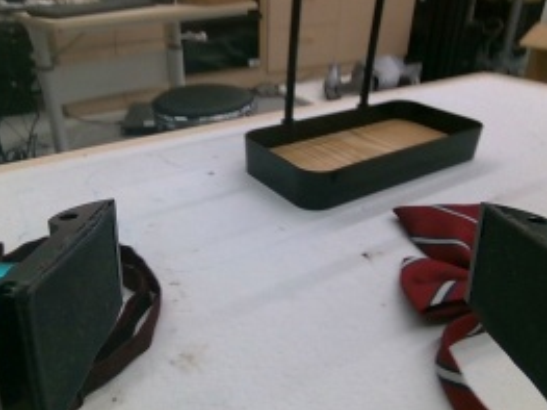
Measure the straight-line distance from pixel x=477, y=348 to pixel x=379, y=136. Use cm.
~25.1 cm

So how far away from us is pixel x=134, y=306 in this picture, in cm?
~21.2 cm

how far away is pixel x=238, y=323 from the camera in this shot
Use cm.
~22.0 cm

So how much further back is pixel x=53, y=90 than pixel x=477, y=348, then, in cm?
~141.7 cm

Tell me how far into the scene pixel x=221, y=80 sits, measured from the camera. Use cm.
~289.9 cm

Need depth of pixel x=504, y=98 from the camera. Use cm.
~58.6 cm

